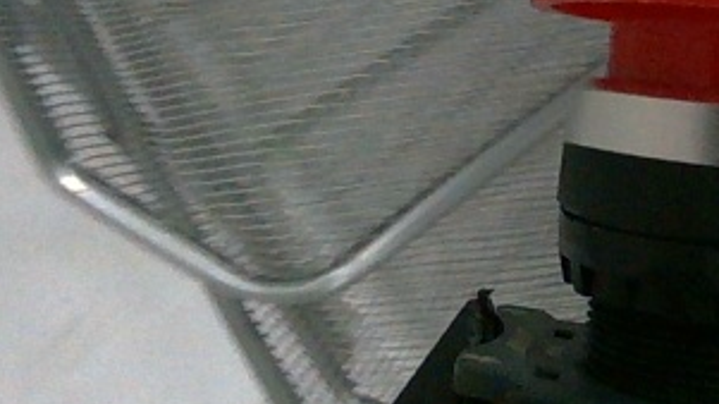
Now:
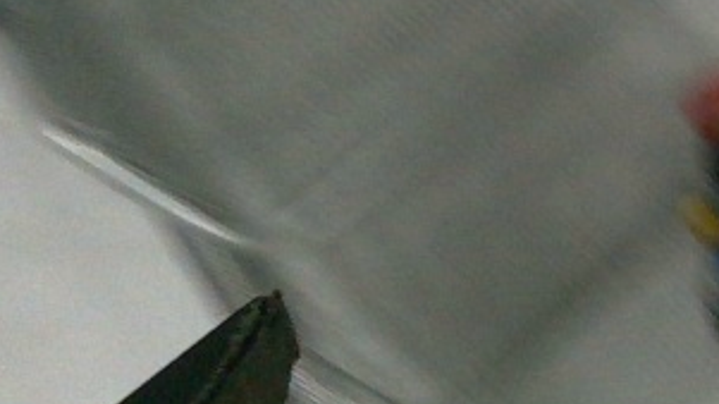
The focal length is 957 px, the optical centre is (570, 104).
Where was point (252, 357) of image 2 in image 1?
on the gripper
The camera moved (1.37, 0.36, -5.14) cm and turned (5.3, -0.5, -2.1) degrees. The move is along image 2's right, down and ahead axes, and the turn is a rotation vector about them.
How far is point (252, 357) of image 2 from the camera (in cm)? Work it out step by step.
Match in image 1: it moves with the camera, so can't triangulate
Depth by eye ≈ 9.0 cm
